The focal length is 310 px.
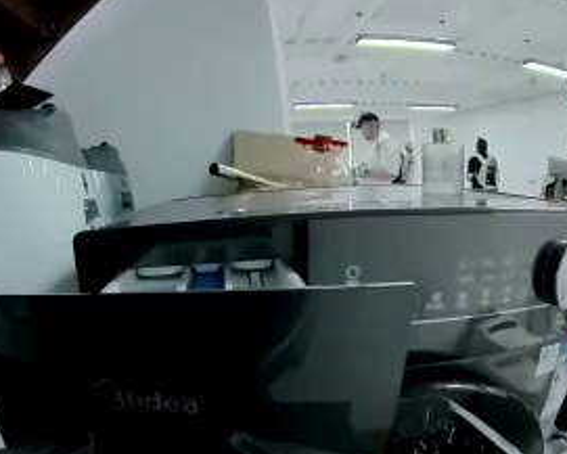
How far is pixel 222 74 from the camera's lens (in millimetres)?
1596

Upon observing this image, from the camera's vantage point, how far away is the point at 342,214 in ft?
0.83

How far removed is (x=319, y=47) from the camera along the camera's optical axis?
4014 mm

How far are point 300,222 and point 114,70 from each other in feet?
5.43

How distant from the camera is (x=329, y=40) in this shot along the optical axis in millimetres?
3952

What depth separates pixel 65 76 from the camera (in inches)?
52.76

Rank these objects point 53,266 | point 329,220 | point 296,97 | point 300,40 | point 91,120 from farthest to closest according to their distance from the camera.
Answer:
point 296,97
point 300,40
point 91,120
point 53,266
point 329,220

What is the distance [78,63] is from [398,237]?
70.07 inches

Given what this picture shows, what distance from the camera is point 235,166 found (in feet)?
5.04

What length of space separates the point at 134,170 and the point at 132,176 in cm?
3.5

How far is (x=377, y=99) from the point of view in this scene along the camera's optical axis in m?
5.69

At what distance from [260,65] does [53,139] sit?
4.598 ft

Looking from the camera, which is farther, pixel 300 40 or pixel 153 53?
pixel 300 40

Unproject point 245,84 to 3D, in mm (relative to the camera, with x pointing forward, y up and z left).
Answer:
(1639, 741, 159)

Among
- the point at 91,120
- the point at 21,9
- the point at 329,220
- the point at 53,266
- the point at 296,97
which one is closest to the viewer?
the point at 329,220

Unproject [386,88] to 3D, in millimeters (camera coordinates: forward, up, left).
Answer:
(5256, 2181, -1711)

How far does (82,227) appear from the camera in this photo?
0.51 meters

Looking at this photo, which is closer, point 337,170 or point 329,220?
point 329,220

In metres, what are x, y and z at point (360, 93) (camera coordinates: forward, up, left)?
(5.522, 2.216, -1.366)

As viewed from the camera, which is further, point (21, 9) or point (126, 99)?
point (126, 99)

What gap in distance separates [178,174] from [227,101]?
45.6 cm

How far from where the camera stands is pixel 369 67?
15.264 feet

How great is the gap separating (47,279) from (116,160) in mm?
955
